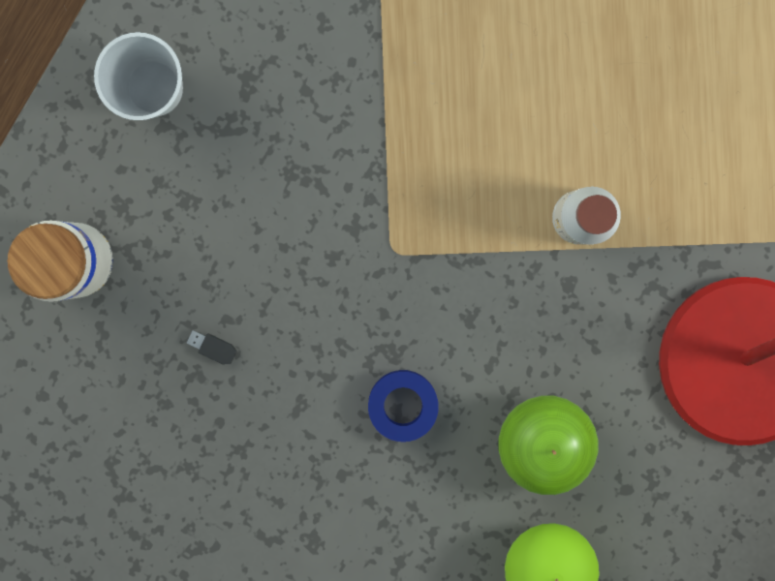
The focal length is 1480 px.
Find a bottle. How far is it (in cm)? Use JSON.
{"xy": [586, 216], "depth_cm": 112.6}
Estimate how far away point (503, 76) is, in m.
1.23
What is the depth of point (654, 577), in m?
1.24
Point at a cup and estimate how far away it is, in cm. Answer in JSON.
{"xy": [139, 76], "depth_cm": 122.5}
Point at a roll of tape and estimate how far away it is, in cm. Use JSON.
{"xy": [413, 426], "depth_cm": 121.8}
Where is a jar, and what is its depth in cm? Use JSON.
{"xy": [59, 260], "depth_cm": 111.7}
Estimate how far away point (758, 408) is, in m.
1.22
